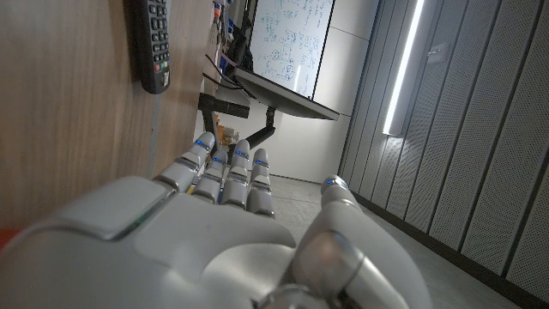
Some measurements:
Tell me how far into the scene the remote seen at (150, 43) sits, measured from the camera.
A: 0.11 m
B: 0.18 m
B
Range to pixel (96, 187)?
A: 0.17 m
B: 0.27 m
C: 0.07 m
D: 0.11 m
A
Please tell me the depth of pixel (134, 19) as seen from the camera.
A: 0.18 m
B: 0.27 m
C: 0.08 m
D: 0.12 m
A
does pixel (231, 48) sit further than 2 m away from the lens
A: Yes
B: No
B
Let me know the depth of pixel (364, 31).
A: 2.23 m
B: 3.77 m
A
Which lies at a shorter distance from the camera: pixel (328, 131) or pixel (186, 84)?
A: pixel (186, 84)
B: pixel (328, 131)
A
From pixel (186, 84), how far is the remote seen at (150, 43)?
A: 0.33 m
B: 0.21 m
B
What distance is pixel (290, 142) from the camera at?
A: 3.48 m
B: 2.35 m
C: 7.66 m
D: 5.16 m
B
